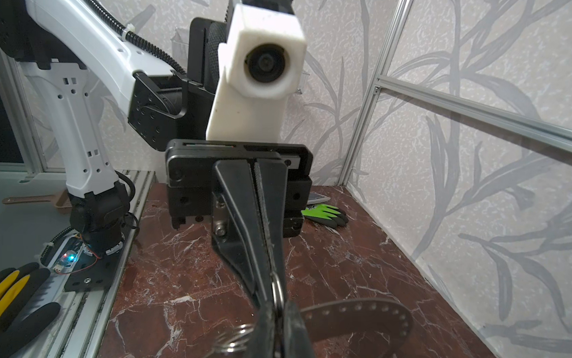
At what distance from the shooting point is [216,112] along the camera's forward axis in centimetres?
14.5

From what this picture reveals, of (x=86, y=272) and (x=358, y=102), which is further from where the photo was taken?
(x=358, y=102)

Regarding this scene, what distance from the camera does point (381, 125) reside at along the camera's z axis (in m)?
0.822

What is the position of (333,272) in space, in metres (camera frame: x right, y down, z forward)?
(0.114, 0.211, 0.560)

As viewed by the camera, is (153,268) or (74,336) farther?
(153,268)

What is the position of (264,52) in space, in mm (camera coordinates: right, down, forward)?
(-11, -56, 110)

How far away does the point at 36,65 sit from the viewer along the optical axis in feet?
0.929

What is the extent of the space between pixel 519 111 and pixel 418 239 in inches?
14.22

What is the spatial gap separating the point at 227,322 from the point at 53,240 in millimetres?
399

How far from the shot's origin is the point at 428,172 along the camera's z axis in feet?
2.167

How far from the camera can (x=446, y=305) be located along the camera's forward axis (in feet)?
1.817

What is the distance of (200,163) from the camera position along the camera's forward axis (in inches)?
5.31

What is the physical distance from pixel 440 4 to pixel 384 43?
0.553 feet

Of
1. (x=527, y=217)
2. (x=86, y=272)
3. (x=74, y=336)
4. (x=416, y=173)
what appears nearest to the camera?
(x=74, y=336)

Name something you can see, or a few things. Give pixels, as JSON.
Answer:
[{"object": "thin shiny metal ring", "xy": [278, 291]}, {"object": "small wire rings", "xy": [237, 341]}]

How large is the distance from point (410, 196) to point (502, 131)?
0.262 metres

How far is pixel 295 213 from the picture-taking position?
185mm

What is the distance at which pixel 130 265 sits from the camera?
1.497ft
